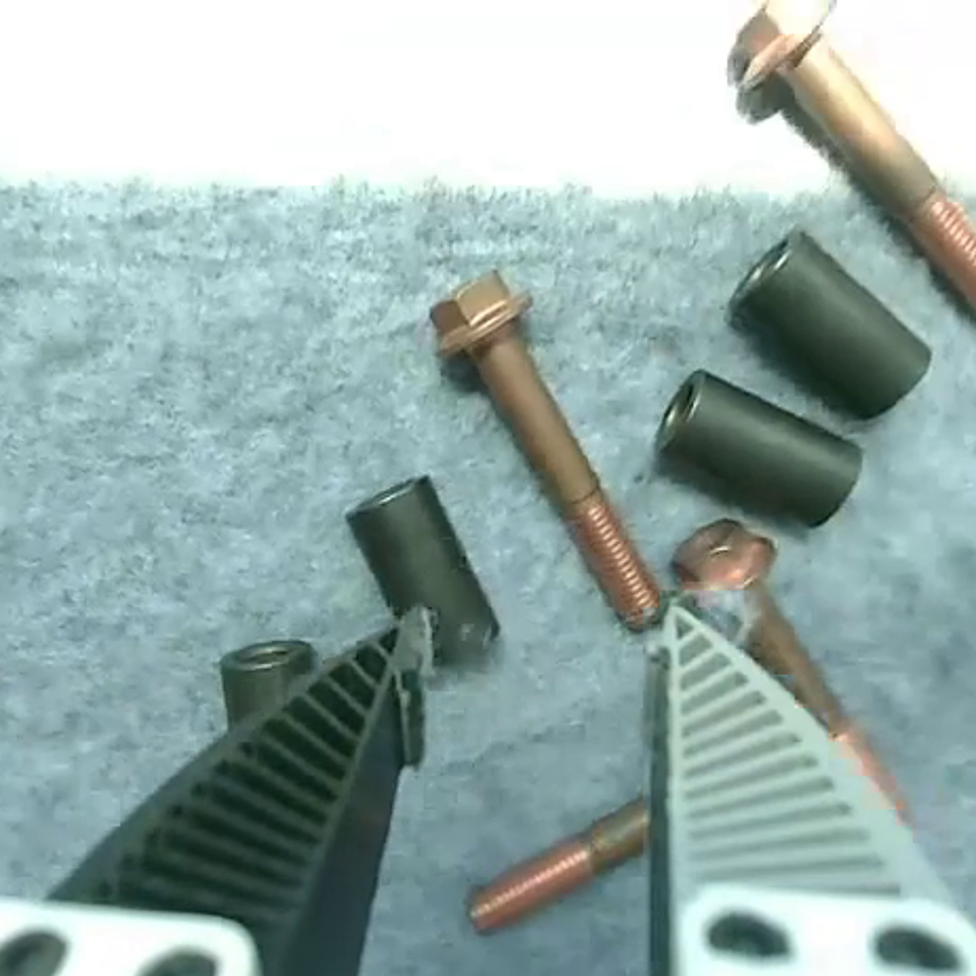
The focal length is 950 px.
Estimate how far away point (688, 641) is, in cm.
11.4
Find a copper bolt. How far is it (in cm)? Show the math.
Position in the image: (479, 317)
Opposite edges: (467, 285), (605, 595)
Size in the image = √((605 - 467)² + (595 - 285)²) = 339 px
True size ≈ 6.6 cm
Depth = focal length · true size / size in the image = 950 · 6.6 / 339 = 18.5 cm
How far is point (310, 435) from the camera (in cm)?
18.6
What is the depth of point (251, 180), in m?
0.18
